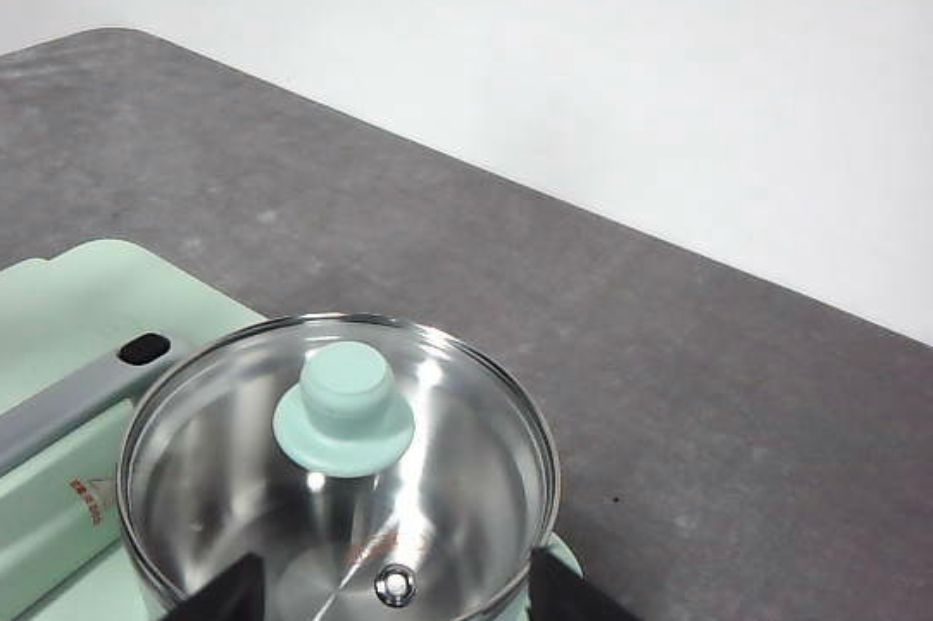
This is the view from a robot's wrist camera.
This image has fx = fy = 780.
Operator: For the lid @ [345, 411], what's the left/right correction for the gripper? Report lengths in metres.
Robot: left by 0.017 m
Operator: How far is the lid @ [345, 411] in front of your fingers, counting only the direction they point? Report lengths in metres.
Robot: 0.128 m
